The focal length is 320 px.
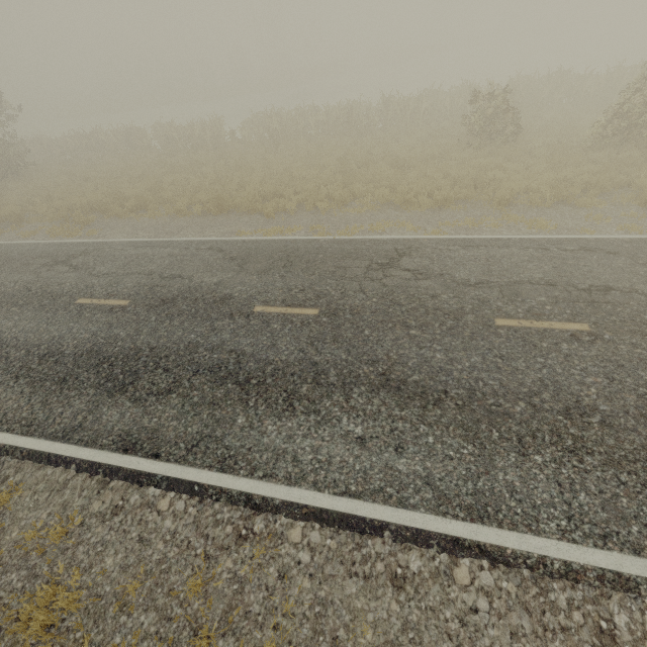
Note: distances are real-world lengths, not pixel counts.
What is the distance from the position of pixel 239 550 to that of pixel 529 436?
4.14m

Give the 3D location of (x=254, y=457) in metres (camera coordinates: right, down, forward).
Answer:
(-1.03, 1.98, 4.79)

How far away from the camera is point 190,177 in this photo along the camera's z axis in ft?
54.4

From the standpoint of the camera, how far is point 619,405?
461 centimetres

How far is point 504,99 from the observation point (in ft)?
43.5

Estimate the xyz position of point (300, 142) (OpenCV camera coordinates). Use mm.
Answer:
(-1294, -10325, 18406)

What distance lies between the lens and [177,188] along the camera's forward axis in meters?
15.5

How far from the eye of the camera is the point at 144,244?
36.2 feet

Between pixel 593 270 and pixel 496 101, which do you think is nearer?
pixel 593 270

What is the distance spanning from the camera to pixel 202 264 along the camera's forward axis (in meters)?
9.30

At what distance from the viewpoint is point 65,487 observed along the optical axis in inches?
196

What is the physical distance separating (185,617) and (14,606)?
222 cm

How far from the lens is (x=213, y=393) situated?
5.72 meters

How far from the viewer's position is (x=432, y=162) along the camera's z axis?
1332cm

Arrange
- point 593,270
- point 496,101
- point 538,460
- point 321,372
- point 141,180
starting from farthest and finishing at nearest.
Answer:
1. point 141,180
2. point 496,101
3. point 593,270
4. point 321,372
5. point 538,460

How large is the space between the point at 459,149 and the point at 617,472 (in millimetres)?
14163

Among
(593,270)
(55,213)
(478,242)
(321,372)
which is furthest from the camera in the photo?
(55,213)

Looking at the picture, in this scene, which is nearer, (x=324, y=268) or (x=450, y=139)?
(x=324, y=268)

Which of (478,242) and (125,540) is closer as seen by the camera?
(125,540)

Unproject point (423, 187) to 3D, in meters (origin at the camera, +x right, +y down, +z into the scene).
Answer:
(3.59, -4.90, 11.65)
